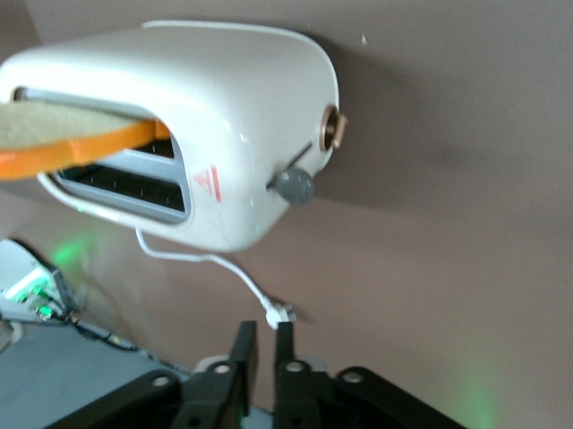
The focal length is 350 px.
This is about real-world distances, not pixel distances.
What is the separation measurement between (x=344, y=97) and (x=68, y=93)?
0.21 m

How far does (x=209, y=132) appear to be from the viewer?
19.0 centimetres

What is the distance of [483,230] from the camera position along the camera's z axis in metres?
0.33

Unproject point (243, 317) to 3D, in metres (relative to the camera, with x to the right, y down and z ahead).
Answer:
(-0.079, 0.171, 0.573)

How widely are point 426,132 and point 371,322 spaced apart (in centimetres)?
26.3

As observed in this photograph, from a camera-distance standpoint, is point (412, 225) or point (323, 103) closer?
point (323, 103)

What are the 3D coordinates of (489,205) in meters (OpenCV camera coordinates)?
(0.180, -0.009, 0.311)

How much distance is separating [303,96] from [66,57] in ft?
0.51

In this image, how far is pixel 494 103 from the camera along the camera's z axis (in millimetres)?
267

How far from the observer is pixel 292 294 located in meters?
0.49

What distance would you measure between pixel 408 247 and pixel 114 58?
1.024ft

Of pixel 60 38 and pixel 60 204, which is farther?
pixel 60 204

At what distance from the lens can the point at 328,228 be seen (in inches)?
15.75

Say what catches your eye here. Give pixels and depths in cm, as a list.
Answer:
- toaster button [294, 185]: 20.5 cm

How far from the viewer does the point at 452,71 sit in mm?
267

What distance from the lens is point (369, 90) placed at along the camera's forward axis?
30.0 cm

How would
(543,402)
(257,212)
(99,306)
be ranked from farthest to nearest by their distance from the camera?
(99,306) > (543,402) > (257,212)

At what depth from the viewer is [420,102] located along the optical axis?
0.29m
